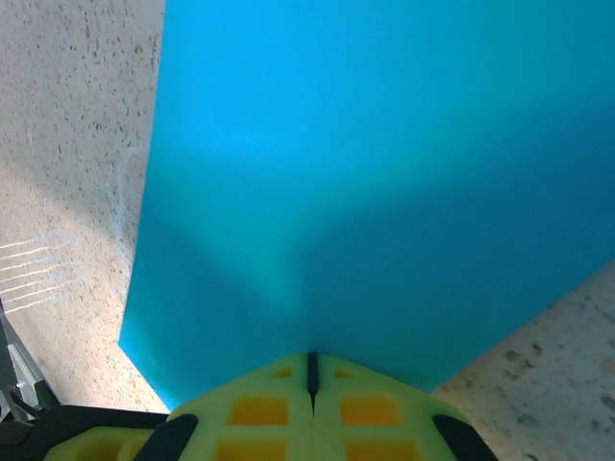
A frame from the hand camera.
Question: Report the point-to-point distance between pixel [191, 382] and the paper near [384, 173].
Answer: I get 11.8 cm.

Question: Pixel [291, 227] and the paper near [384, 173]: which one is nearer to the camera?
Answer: The closer one is the paper near [384, 173].

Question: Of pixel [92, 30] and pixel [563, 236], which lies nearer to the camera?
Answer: Pixel [563, 236] is closest.

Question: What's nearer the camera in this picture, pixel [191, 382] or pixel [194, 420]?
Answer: It looks like pixel [194, 420] is nearer.

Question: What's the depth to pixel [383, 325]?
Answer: I'd say 8.8 cm.

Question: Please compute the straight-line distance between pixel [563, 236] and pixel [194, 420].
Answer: Estimated: 6.8 cm.

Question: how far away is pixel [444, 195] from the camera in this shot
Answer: That's 7.2 cm.

